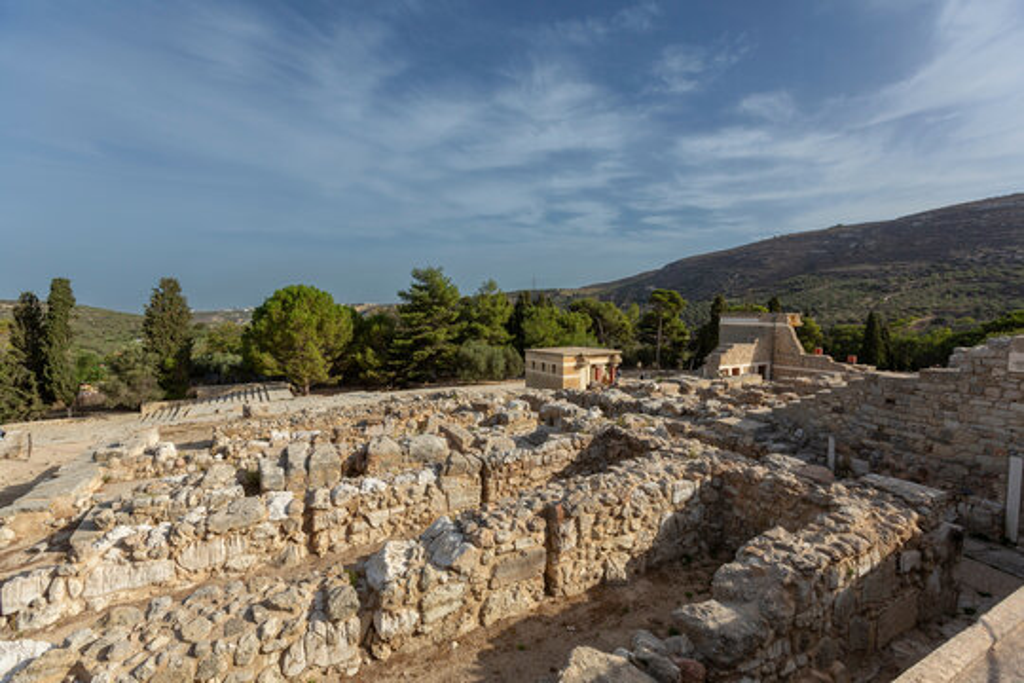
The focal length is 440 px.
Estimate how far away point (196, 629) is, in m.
3.664
